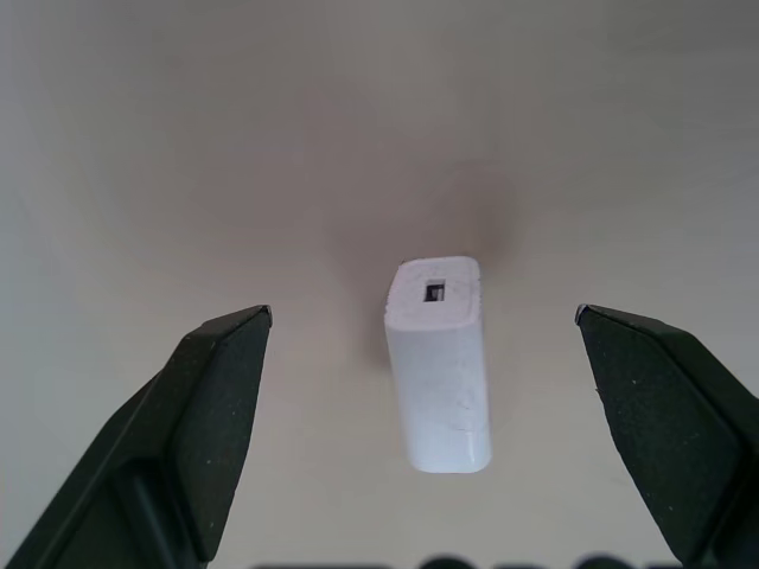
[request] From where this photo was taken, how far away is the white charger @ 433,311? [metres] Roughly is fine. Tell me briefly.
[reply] In this image, the depth of the white charger @ 433,311 is roughly 0.10 m.
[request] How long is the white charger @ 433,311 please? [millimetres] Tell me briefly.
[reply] Based on the photo, the length of the white charger @ 433,311 is estimated at 54 mm.
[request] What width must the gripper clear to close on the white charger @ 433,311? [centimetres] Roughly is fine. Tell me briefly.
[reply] The white charger @ 433,311 has a width of 2 cm.
